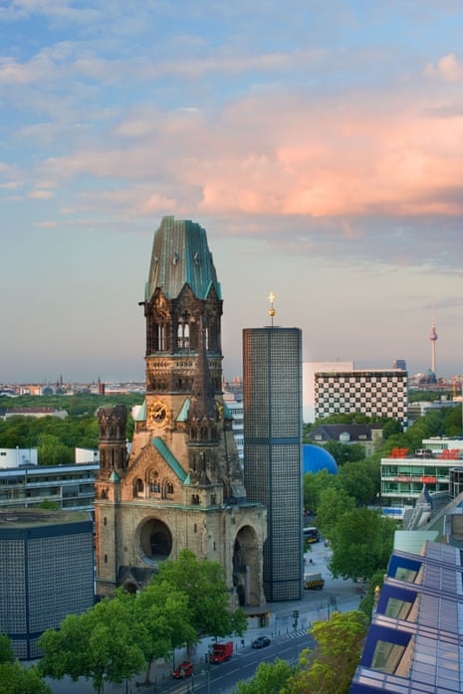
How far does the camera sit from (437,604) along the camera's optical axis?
47750 mm

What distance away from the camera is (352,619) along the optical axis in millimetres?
68562

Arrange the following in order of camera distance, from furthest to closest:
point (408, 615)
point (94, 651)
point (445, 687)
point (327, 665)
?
1. point (94, 651)
2. point (327, 665)
3. point (408, 615)
4. point (445, 687)

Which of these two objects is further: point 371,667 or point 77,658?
point 77,658

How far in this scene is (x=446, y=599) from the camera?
48906 millimetres

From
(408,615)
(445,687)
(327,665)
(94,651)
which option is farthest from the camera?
(94,651)

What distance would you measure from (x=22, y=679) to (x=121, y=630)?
10.1 meters

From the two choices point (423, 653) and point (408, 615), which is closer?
point (423, 653)

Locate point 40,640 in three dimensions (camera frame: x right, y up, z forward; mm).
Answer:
(-12456, -19171, 75875)

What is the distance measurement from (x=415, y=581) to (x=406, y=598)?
10.8ft

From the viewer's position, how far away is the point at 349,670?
189 ft

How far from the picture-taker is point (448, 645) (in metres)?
41.1

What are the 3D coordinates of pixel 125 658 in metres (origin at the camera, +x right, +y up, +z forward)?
(-6.67, -19.72, 73.56)

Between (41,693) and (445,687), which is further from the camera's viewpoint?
(41,693)

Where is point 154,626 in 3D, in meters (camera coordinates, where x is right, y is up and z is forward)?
(-5.20, -19.01, 79.00)

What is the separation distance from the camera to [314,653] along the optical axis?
2581 inches

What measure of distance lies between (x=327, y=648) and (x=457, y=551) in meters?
8.69

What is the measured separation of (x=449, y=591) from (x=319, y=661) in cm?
1263

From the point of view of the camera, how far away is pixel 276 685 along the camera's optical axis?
63.2 meters

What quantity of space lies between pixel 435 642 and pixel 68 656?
123 ft

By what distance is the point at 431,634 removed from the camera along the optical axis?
42.3 metres

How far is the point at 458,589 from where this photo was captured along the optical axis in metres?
51.5

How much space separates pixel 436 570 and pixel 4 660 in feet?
105
